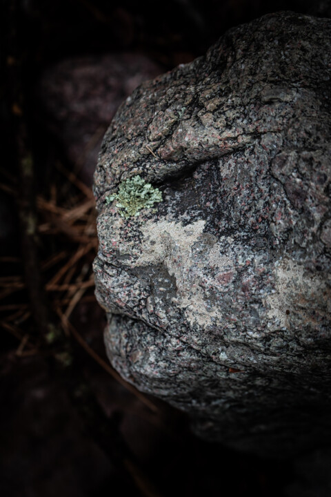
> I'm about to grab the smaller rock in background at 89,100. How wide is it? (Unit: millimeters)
132 millimeters
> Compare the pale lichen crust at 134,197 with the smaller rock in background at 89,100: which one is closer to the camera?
It looks like the pale lichen crust is nearer.
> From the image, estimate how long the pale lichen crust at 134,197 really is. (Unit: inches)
Around 1.4 inches, longest side.
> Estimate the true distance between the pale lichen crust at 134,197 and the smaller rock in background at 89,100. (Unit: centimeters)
It comes to 29.3 centimeters.
